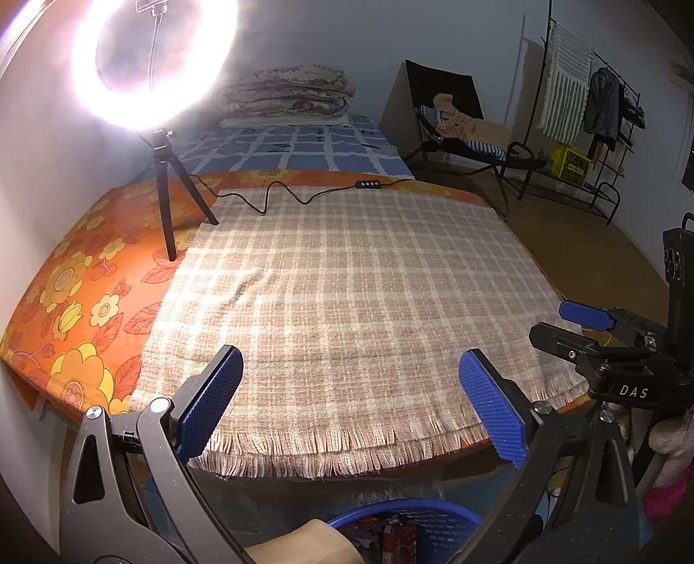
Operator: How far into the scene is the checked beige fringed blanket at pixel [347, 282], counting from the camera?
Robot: 36.8 cm
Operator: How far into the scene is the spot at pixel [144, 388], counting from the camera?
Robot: 22.0 cm
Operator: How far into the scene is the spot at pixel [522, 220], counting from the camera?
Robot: 136.6 cm
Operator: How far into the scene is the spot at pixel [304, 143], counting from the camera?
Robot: 93.1 cm
